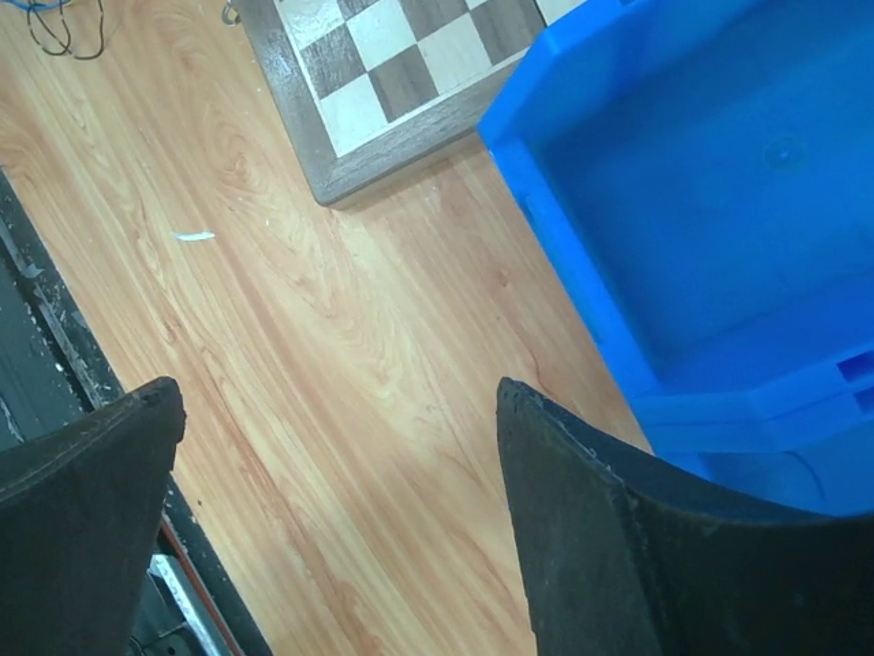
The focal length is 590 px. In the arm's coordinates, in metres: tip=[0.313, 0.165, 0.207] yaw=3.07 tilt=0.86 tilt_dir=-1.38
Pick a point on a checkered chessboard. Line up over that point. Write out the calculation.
Checkered chessboard: at (396, 53)
Where the gripper would land: (449, 338)
Error right in the picture ≈ -0.024 m
Error up in the picture ≈ 0.151 m
Picture right, in the arm's axes = (cos(yaw), sin(yaw)) = (cos(3.07), sin(3.07)) = (-0.997, 0.072)
Picture up, in the arm's axes = (-sin(yaw), cos(yaw)) = (-0.072, -0.997)
Move = error right · picture right + error up · picture up = -0.024 · (-0.997, 0.072) + 0.151 · (-0.072, -0.997) = (0.013, -0.152) m
New position = tip + move = (0.313, 0.165) + (0.013, -0.152) = (0.326, 0.013) m
Length of the move = √(0.013² + (-0.152)²) = 0.153 m
Already lined up (within 0.02 m)? 0.153 ≥ 0.02, so no
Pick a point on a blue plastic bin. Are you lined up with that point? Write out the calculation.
Blue plastic bin: at (709, 130)
Where the gripper would land: (449, 338)
Error right in the picture ≈ 0.127 m
Error up in the picture ≈ 0.103 m
Picture right, in the arm's axes = (cos(yaw), sin(yaw)) = (cos(3.07), sin(3.07)) = (-0.997, 0.072)
Picture up, in the arm's axes = (-sin(yaw), cos(yaw)) = (-0.072, -0.997)
Move = error right · picture right + error up · picture up = 0.127 · (-0.997, 0.072) + 0.103 · (-0.072, -0.997) = (-0.134, -0.094) m
New position = tip + move = (0.313, 0.165) + (-0.134, -0.094) = (0.179, 0.071) m
Length of the move = √((-0.134)² + (-0.094)²) = 0.164 m
Lined up (within 0.02 m)? 0.164 ≥ 0.02, so no
